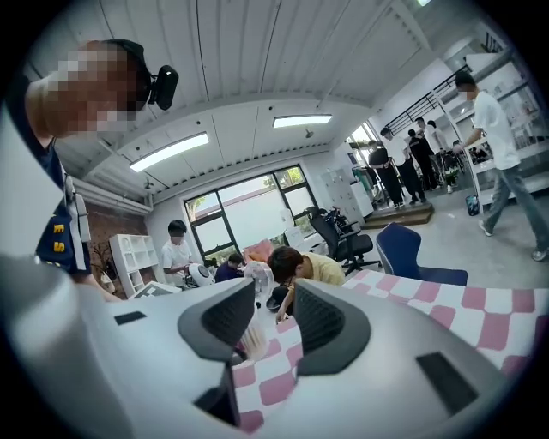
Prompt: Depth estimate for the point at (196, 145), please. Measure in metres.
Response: Roughly 1.551 m.

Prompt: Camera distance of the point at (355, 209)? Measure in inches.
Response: It's about 129.5 in away.

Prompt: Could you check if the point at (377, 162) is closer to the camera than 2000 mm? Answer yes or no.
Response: No

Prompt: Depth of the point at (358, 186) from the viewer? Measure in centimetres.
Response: Estimated at 333.4 cm.

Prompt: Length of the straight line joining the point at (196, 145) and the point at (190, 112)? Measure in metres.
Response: My estimate is 0.463 m.

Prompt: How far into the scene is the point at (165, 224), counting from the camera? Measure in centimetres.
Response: I'd estimate 275.0 cm.

